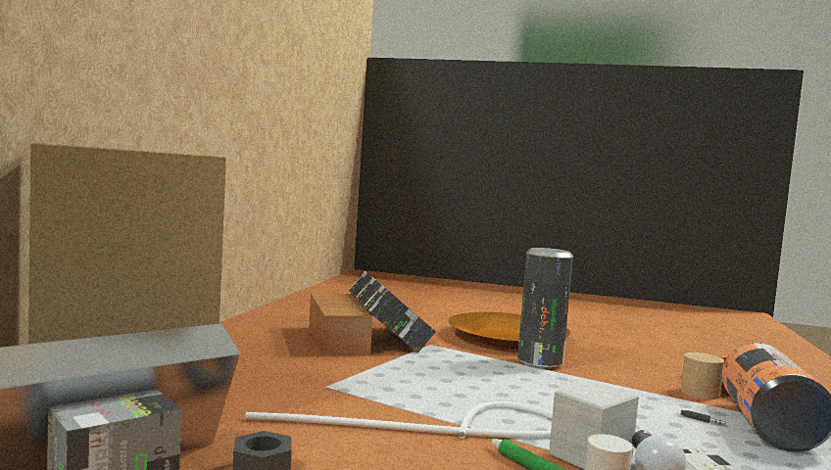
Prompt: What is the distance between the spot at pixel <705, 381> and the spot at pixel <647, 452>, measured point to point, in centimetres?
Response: 25

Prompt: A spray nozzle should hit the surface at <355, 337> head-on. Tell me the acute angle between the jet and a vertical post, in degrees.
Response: 90

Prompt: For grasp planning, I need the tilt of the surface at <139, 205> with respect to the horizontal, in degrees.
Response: 90

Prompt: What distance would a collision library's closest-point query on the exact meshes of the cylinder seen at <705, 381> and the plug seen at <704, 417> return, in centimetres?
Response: 7

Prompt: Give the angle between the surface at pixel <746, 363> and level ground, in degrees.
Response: 47

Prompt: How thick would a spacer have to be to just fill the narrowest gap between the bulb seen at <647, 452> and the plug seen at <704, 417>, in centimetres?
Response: 13

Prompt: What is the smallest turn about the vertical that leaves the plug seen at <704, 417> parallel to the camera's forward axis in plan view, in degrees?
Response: 55

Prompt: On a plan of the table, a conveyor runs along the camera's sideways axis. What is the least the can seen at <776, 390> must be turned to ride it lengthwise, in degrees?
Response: 76

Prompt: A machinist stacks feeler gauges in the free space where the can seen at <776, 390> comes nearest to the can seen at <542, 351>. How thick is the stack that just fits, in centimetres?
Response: 17

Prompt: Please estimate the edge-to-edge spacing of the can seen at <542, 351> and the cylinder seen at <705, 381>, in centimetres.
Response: 13

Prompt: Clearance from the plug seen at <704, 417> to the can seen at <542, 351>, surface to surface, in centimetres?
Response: 15

